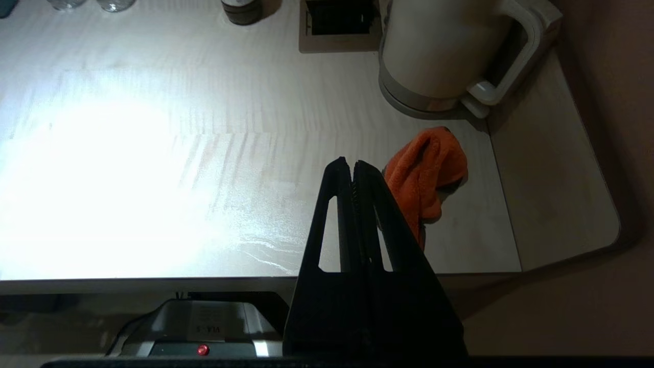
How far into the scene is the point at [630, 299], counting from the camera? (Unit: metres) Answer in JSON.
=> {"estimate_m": 0.272}
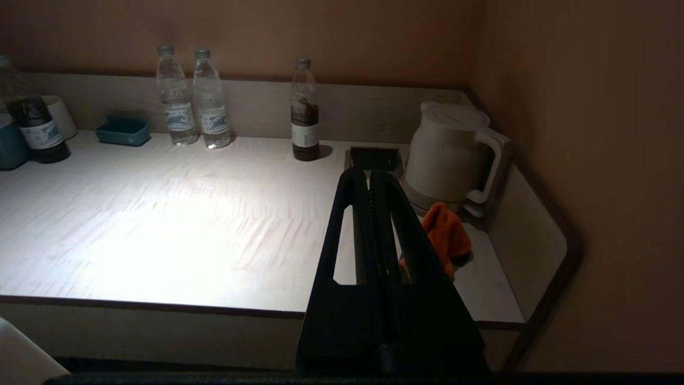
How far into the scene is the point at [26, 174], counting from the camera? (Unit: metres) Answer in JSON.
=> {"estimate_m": 0.748}
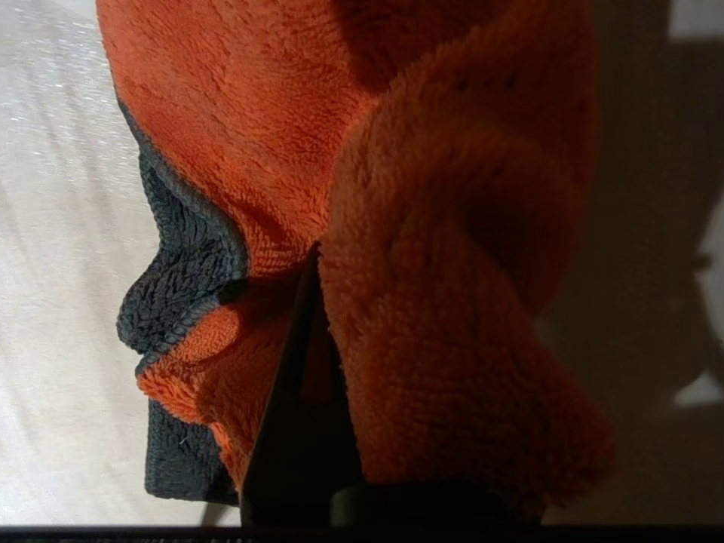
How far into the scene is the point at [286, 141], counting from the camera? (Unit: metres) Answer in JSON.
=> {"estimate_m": 0.114}
